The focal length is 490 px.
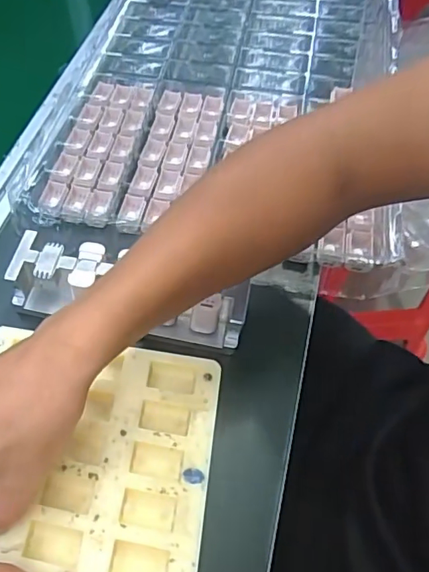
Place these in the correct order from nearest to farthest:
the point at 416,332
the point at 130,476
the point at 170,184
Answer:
the point at 130,476
the point at 170,184
the point at 416,332

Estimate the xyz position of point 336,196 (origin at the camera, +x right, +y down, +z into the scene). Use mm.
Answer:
(69, -52, 325)

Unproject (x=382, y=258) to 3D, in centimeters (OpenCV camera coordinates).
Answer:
(12.9, -1.8, 43.7)

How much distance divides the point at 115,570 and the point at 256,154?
0.879ft

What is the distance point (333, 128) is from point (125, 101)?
12.94 inches

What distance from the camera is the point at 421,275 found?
789mm

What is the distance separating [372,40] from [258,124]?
0.766 ft

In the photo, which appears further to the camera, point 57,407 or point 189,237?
point 189,237

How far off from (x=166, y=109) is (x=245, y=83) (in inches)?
4.19

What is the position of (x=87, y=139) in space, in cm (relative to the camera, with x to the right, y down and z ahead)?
(-14.1, -15.5, 52.7)

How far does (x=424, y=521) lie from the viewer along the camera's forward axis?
1.081 feet

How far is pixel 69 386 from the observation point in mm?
242

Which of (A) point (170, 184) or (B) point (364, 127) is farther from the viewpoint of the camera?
(A) point (170, 184)

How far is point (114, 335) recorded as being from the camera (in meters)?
0.255

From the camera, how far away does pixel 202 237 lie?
0.945 feet

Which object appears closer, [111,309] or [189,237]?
[111,309]

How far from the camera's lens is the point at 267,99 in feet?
1.980

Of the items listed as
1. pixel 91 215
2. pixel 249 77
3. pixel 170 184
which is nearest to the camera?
pixel 91 215

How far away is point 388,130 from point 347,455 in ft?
0.869

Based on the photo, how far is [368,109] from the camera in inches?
12.46

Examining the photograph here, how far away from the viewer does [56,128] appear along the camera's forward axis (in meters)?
0.527

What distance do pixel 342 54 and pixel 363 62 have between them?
30 millimetres

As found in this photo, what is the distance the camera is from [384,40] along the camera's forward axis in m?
0.656
